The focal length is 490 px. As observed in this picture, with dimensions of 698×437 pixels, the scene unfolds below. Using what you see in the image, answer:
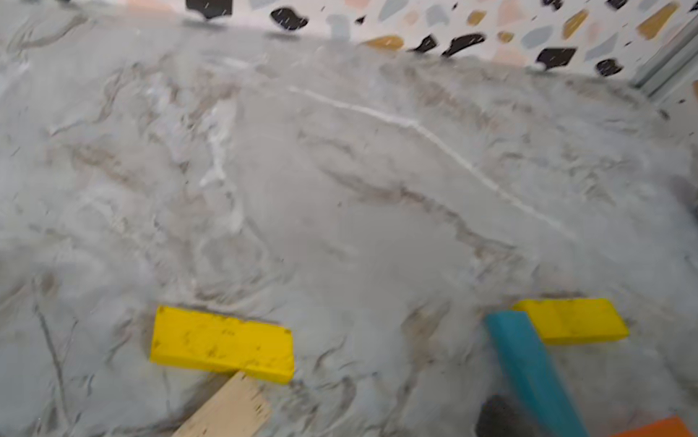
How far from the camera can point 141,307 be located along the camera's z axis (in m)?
0.302

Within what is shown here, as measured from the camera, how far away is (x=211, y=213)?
1.202ft

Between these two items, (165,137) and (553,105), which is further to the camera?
(553,105)

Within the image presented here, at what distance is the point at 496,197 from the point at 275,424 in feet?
1.029

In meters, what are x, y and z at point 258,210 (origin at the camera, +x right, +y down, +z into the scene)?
(-0.074, -0.005, 0.389)

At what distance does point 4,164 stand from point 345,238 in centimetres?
27.0

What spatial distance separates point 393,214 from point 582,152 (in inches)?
11.65

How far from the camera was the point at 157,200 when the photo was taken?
35.0 centimetres

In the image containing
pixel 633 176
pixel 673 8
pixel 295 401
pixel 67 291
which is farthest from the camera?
pixel 673 8

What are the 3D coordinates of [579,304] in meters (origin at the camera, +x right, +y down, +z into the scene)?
(0.170, 0.060, 0.466)

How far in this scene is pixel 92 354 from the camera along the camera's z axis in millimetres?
273

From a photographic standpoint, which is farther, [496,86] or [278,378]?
[496,86]

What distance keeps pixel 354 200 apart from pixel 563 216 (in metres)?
0.226

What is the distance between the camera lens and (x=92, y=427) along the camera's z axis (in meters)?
0.255

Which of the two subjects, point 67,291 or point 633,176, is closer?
point 67,291

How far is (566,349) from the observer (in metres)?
0.452

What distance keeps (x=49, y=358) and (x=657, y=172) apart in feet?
2.211

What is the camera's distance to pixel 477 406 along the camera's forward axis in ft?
1.259

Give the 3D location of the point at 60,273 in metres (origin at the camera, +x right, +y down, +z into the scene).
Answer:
(-0.186, 0.036, 0.286)

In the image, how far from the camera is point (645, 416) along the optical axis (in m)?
0.450

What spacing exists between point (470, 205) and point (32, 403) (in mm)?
396

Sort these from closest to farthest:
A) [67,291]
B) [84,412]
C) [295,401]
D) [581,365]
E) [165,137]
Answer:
[84,412]
[67,291]
[295,401]
[165,137]
[581,365]

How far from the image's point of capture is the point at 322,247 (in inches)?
15.69
